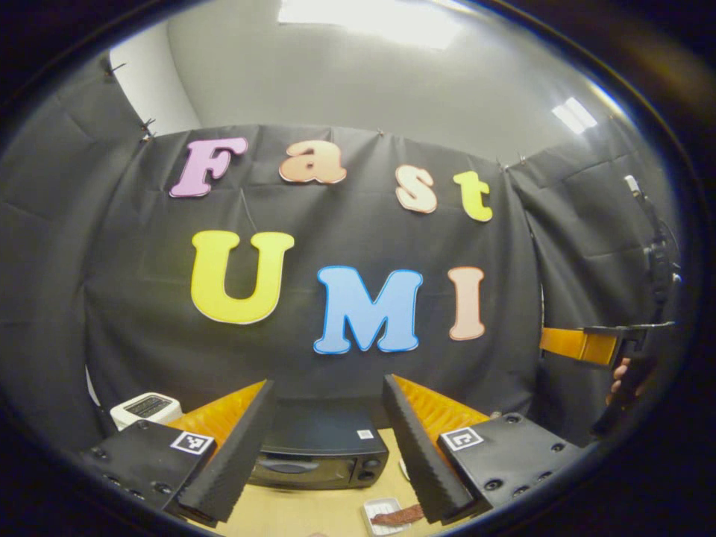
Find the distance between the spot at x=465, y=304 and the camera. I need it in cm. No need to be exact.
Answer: around 81 cm
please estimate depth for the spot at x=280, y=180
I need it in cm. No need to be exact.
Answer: around 78 cm
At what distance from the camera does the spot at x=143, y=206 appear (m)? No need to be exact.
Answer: around 0.61 m
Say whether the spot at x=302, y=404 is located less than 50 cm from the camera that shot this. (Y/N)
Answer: N
